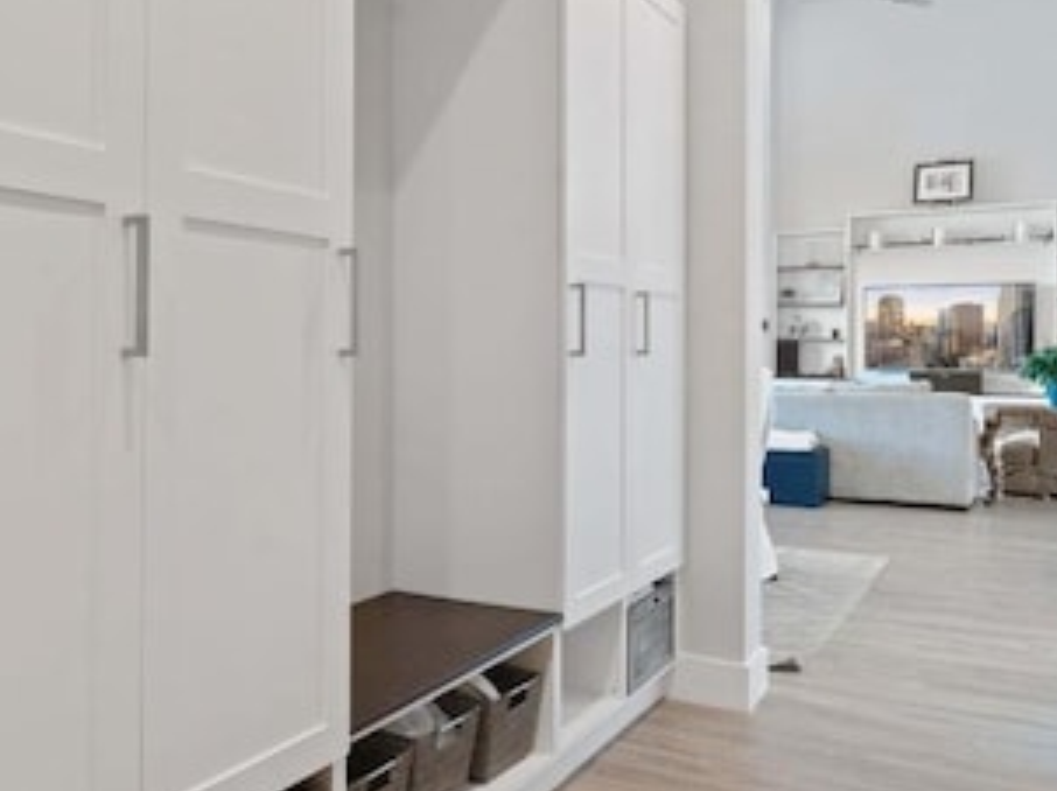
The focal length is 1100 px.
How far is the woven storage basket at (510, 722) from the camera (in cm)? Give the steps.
Edges: (506, 661), (507, 770)
Physical size ≈ 24.9 cm
Size in pixels = √((507 − 506)² + (770 − 661)²) = 109 px
Depth = focal length × physical size ÷ size in pixels = 1100 × 24.9 ÷ 109 = 251.3 cm
